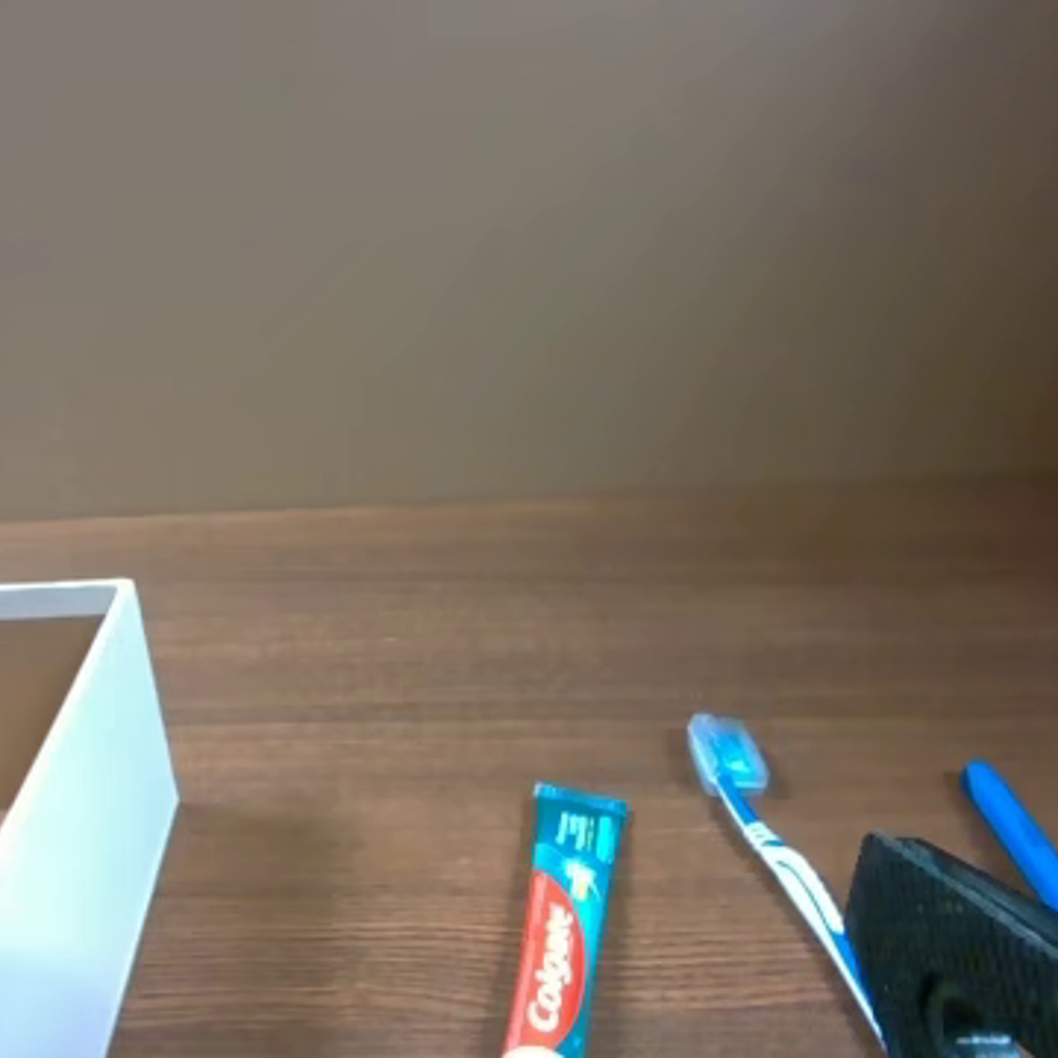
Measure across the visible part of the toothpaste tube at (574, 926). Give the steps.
Physical span ≈ 2.4 cm
Edges: (526, 921), (602, 930)
Span in the image = √((602 - 526)² + (930 - 921)²) = 77 px
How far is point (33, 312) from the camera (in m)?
0.570
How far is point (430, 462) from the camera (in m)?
0.623
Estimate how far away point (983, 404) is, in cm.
61.3
